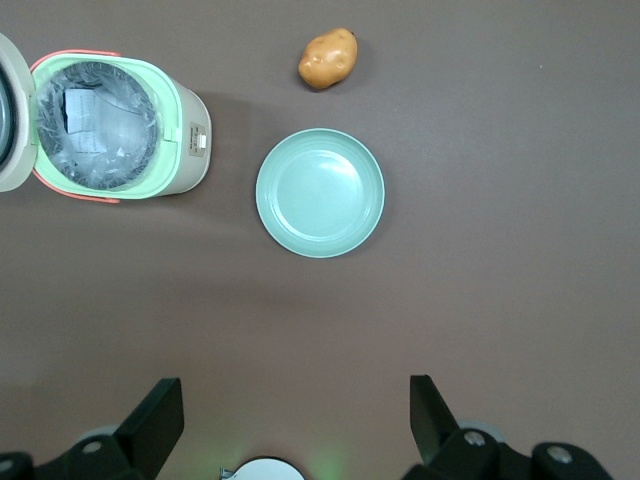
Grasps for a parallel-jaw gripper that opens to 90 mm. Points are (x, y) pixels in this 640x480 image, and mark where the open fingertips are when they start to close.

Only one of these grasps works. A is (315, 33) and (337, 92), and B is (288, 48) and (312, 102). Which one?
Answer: A

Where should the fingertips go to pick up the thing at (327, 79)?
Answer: [[316, 33], [340, 89]]

